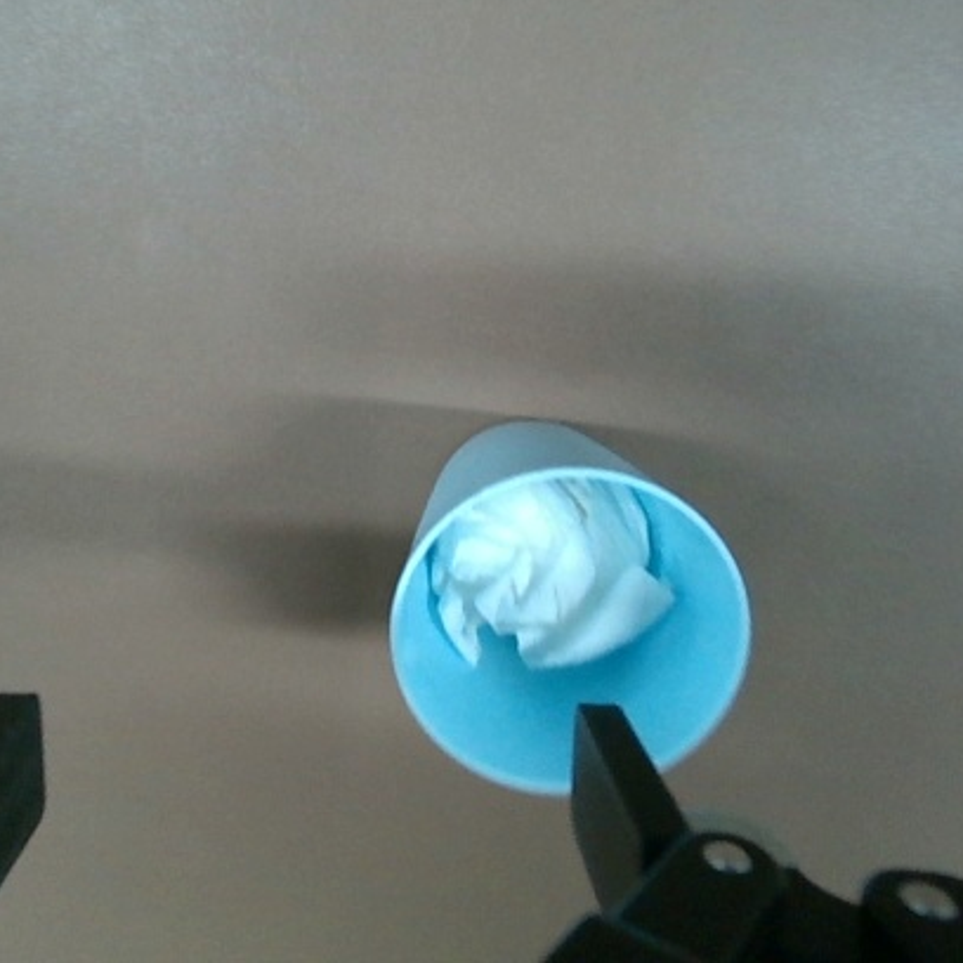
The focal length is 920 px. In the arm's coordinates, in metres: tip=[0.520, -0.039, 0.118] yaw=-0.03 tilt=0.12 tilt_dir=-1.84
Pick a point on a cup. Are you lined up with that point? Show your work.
Cup: pixel (496, 713)
Where the gripper would land: (343, 532)
Error right in the image: about 0.041 m
Error up in the image: about -0.026 m
Image right, in the arm's axes = (cos(yaw), sin(yaw)) = (cos(-0.03), sin(-0.03)) = (1.000, -0.030)
Image up, in the arm's axes = (-sin(yaw), cos(yaw)) = (0.030, 1.000)
Move = error right * image right + error up * image up = 0.041 * (1.000, -0.030) + (-0.026) * (0.030, 1.000) = (0.040, -0.027) m
Target = tip + move = (0.520, -0.039) + (0.040, -0.027) = (0.560, -0.066) m
Distance to move = sqrt(0.040^2 + (-0.027)^2) = 0.048 m
Lined up (within 0.02 m)? 0.048 >= 0.02, so no
